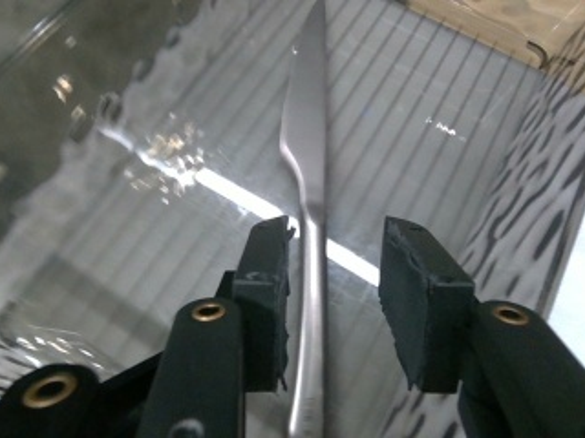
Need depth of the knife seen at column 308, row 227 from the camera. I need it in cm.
16.9 cm
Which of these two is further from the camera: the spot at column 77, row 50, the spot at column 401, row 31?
the spot at column 401, row 31
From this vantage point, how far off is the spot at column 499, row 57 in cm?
20.4 cm
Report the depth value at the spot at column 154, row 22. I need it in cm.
15.2 cm
